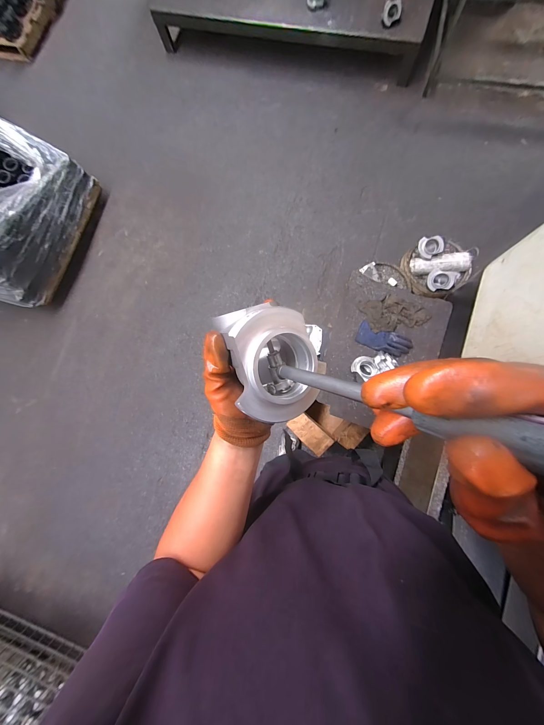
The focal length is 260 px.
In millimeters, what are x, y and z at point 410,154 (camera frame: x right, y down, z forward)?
(1139, -1712, 2157)

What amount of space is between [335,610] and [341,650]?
0.028m

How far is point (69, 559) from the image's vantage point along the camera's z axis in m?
1.707

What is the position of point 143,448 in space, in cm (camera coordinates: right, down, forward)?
(-85.9, 57.8, 175.9)

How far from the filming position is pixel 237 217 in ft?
6.890

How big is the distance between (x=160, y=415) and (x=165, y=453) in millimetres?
260

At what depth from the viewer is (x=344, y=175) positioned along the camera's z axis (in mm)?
2092

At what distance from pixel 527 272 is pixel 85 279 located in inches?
102.11

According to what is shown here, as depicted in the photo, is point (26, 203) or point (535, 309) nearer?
point (535, 309)

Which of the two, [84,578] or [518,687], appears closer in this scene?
[518,687]

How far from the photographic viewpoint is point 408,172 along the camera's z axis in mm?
2105

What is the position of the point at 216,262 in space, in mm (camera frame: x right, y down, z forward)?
(-422, -759, 1984)

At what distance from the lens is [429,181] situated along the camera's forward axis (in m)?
2.068

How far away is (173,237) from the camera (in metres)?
2.062

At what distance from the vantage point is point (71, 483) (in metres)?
1.803

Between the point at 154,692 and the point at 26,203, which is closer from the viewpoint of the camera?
the point at 154,692

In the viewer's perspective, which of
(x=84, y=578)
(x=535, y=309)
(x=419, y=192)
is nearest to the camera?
(x=535, y=309)

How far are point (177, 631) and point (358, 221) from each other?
2.336 meters

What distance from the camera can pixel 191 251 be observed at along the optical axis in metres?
2.032

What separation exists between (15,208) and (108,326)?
0.847m

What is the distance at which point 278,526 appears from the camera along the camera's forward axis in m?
0.328

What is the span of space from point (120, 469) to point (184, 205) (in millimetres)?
2092

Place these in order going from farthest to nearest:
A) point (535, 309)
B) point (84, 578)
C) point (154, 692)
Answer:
point (84, 578) → point (535, 309) → point (154, 692)
